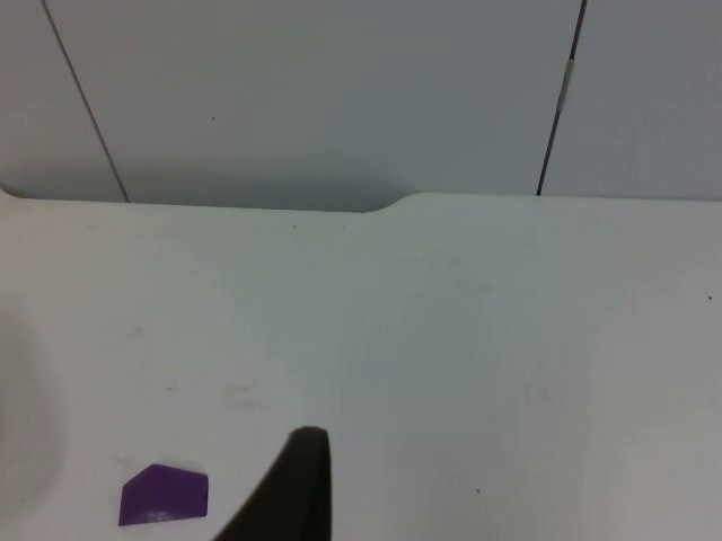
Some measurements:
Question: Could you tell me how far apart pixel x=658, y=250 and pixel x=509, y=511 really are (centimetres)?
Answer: 28.3 centimetres or so.

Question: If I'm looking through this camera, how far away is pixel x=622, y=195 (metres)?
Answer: 0.644 metres, roughly.

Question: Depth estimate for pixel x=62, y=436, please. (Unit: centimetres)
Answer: Close to 50.8 centimetres.

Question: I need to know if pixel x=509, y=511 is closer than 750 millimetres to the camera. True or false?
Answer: true

